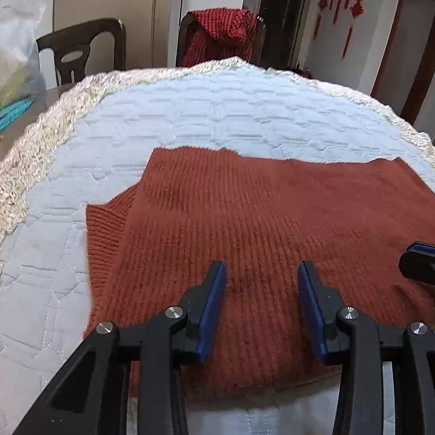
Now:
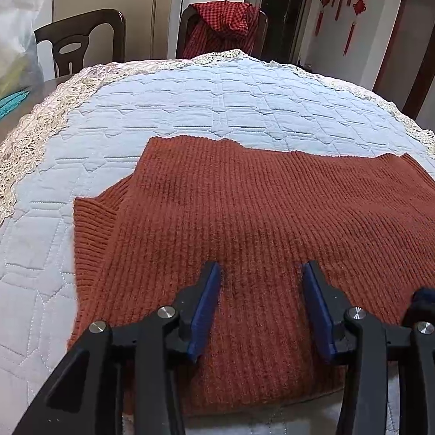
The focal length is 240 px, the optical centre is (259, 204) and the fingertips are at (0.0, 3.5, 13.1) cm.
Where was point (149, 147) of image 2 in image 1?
[154, 157]
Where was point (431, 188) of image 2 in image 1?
[422, 190]
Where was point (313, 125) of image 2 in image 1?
[308, 132]
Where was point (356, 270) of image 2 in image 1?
[344, 268]
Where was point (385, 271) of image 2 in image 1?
[375, 269]
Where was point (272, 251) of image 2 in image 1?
[267, 251]
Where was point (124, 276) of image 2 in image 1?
[134, 275]
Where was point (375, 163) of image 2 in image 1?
[367, 168]
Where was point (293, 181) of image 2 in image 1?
[288, 187]
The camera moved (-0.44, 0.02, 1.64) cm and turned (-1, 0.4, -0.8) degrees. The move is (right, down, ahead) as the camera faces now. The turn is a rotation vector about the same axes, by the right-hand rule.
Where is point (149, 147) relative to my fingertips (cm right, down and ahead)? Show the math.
In image 1: (154, 157)
Lens distortion: too large to triangulate
Estimated depth: about 17.7 cm
Right of the camera: about -9.0 cm
Down from the camera: about -4.6 cm
From the fingertips = (right, down, depth) - fingertips = (-9.0, -4.6, 17.7) - (0.0, 3.5, 13.1) = (-9.0, -8.1, 4.6) cm
Is that point where the fingertips would close? no
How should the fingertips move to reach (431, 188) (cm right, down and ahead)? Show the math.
In image 1: (422, 190)
Lens distortion: too large to triangulate
Estimated depth: about 22.3 cm
Right of the camera: about 19.6 cm
Down from the camera: about -1.8 cm
From the fingertips = (right, down, depth) - fingertips = (19.6, -1.8, 22.3) - (0.0, 3.5, 13.1) = (19.6, -5.3, 9.2) cm
Is that point where the fingertips would close? no
